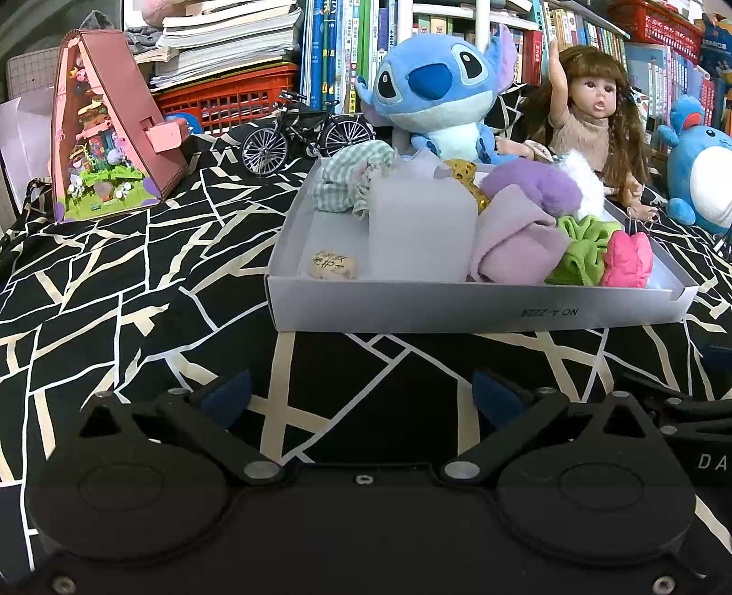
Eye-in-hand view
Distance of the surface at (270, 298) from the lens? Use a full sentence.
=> The surface at (270, 298) sits 17.0 cm from the camera.
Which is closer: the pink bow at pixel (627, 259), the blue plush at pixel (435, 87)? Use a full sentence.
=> Of the pink bow at pixel (627, 259) and the blue plush at pixel (435, 87), the one in front from the camera's view is the pink bow.
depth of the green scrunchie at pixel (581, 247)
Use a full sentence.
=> Seen from the camera, the green scrunchie at pixel (581, 247) lies at a depth of 18.2 cm.
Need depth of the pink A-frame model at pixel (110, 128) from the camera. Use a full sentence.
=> The distance between the lens and the pink A-frame model at pixel (110, 128) is 29.1 cm.
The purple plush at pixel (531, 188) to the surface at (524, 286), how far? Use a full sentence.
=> In the real scene, the purple plush at pixel (531, 188) and the surface at (524, 286) are separated by 10.8 cm, point to point.
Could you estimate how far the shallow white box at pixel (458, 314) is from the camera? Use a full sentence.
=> From the viewpoint of this photo, the shallow white box at pixel (458, 314) is 17.3 cm away.
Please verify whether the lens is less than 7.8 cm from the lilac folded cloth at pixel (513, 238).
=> No.
